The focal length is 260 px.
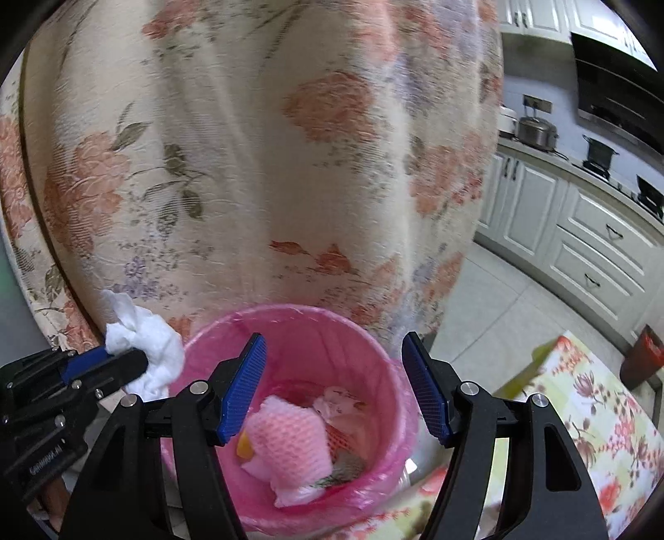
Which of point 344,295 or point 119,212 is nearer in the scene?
point 119,212

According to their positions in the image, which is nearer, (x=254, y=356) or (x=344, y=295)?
(x=254, y=356)

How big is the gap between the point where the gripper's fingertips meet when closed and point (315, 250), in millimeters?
155

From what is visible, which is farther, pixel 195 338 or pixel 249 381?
pixel 195 338

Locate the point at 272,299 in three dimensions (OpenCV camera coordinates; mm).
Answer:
(-74, 29, 302)

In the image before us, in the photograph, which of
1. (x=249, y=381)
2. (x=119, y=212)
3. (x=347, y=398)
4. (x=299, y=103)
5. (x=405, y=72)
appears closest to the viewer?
(x=249, y=381)

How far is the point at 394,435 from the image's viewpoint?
0.545ft

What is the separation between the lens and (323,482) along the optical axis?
8.64 inches

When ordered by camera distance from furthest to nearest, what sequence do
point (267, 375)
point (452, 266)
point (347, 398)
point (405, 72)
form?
point (452, 266) → point (267, 375) → point (347, 398) → point (405, 72)

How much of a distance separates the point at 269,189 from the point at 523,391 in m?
0.391

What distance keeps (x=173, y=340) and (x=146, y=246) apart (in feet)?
0.331

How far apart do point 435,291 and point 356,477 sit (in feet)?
1.215

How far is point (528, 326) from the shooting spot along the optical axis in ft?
3.369

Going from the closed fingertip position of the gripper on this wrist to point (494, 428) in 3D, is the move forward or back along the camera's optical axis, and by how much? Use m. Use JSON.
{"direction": "back", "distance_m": 0.076}

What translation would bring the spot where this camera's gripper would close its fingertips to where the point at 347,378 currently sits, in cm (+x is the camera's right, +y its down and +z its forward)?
(1.8, 9.7, 18.4)

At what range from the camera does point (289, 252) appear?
27.4cm

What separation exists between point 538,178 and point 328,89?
151.7 centimetres

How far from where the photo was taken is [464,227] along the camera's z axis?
0.422 meters

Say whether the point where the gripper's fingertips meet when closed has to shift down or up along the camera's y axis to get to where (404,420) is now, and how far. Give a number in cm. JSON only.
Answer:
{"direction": "down", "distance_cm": 8.0}

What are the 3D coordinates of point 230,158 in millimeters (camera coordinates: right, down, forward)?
(-90, -102, 195)

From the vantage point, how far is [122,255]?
15.3 centimetres

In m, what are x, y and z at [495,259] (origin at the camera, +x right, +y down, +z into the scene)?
(1.099, -0.104, 1.486)

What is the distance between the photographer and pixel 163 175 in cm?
16.9

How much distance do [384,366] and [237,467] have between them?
25.6 centimetres

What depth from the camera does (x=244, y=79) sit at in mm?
159

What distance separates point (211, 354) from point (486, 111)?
0.538m

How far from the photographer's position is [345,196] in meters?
0.229
